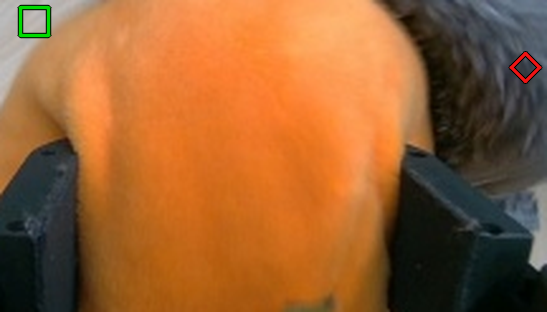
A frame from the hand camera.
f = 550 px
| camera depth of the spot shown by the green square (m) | 0.28 |
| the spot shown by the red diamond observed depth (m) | 0.12 |
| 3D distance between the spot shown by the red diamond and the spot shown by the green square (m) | 0.25 |
